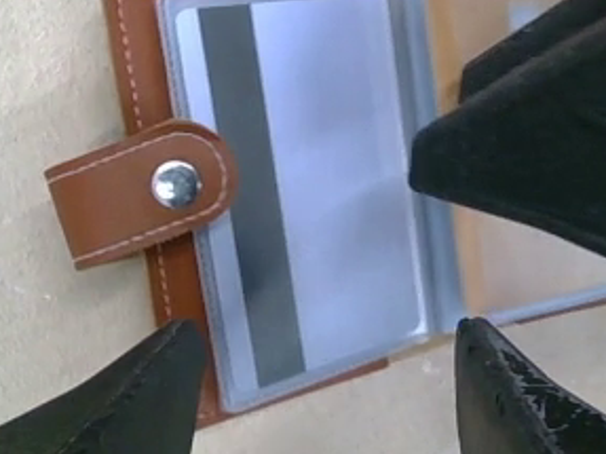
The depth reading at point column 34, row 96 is 186 mm.
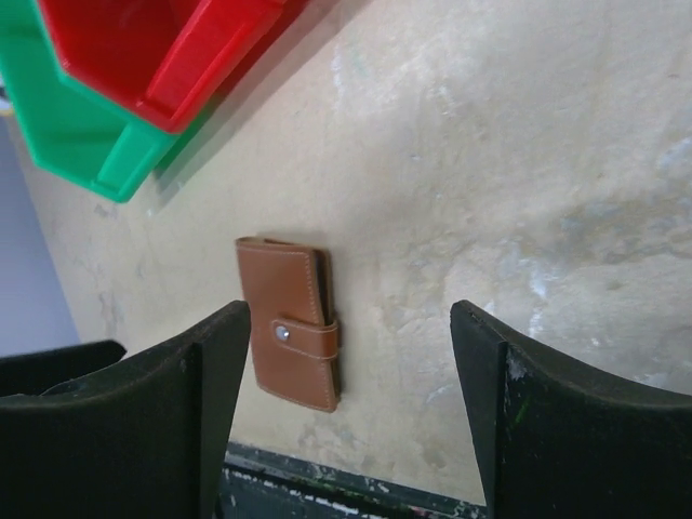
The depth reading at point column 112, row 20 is 250 mm.
